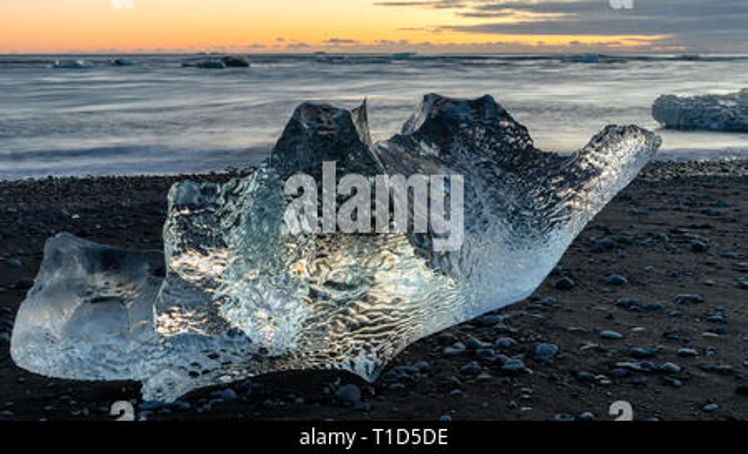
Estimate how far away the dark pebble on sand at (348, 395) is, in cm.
283.8
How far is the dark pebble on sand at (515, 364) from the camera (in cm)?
307.2
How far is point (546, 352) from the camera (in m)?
3.24
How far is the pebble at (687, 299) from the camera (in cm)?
398.6
